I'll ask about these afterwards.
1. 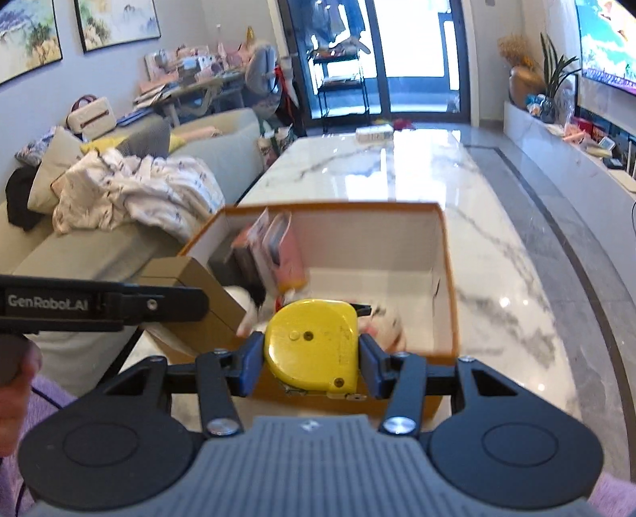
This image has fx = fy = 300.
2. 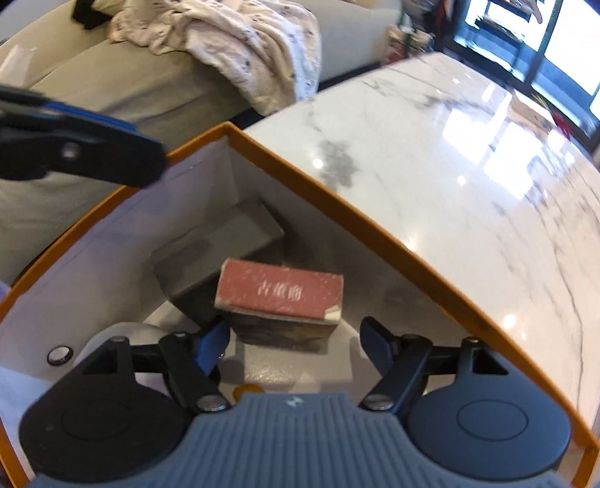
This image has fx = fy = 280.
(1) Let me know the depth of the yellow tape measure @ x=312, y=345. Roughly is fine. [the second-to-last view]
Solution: Around 11 centimetres.
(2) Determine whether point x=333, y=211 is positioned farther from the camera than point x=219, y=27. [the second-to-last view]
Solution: No.
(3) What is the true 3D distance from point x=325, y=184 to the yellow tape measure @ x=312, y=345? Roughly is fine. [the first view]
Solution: Around 61 centimetres.
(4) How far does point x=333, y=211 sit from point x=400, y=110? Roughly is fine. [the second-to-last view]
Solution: Around 266 centimetres.
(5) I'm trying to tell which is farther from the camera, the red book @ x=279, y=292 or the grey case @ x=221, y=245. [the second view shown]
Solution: The grey case.
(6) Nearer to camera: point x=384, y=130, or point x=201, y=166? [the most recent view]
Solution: Point x=201, y=166.
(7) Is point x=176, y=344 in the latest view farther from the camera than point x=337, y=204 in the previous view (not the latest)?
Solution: No.
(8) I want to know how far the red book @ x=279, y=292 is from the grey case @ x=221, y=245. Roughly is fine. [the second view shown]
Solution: Around 5 centimetres.
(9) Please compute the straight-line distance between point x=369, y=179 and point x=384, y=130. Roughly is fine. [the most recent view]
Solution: Around 10 centimetres.
